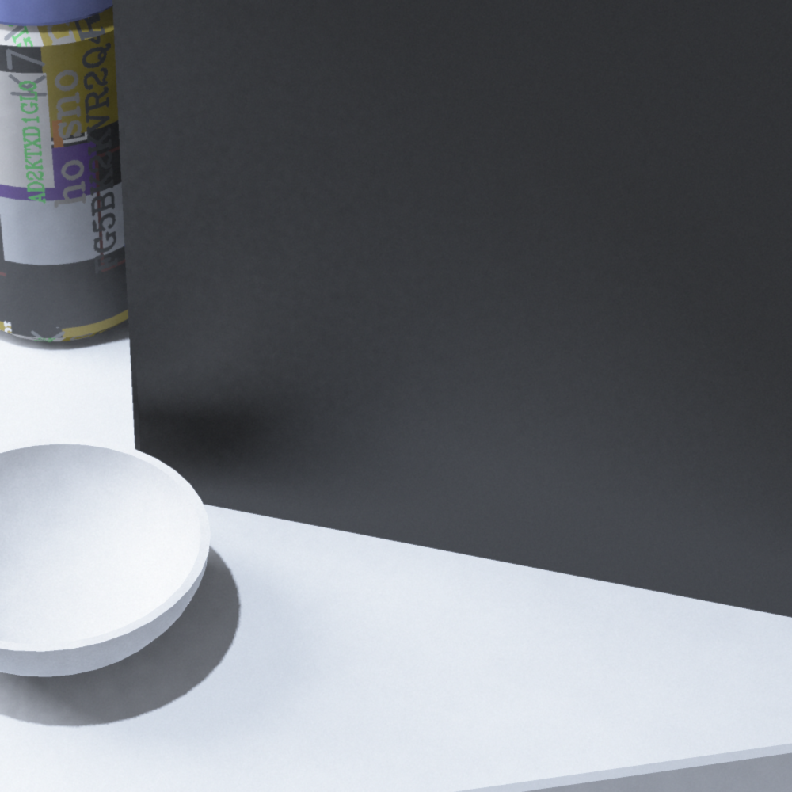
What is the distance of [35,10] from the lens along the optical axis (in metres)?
0.646

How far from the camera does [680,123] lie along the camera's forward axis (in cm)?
53.6

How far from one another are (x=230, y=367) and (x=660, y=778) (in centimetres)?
18.7

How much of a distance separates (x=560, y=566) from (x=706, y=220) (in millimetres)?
144

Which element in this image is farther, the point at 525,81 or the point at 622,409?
the point at 622,409

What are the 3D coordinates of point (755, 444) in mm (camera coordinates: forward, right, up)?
(595, 110, -15)

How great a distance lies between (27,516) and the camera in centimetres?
64.0

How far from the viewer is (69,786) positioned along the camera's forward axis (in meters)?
0.564

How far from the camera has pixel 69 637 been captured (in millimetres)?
606

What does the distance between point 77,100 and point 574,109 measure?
0.205 meters

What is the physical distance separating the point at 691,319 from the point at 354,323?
0.343 feet

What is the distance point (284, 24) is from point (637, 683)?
230mm

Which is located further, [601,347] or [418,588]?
[418,588]

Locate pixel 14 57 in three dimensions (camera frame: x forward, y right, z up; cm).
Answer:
(65.3, -12.8, 11.4)

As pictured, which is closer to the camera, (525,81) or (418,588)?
(525,81)

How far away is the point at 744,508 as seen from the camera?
0.611 metres

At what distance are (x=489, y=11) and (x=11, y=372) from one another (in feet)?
0.885

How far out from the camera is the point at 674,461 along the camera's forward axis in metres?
0.606

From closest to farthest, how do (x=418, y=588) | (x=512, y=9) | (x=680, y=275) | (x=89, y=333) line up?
(x=512, y=9), (x=680, y=275), (x=418, y=588), (x=89, y=333)

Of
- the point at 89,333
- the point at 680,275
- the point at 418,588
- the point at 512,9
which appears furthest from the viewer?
the point at 89,333

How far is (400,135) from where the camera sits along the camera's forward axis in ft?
1.833

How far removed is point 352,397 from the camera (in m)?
0.621

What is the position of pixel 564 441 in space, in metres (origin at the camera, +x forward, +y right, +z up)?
(0.612, 0.053, -0.014)
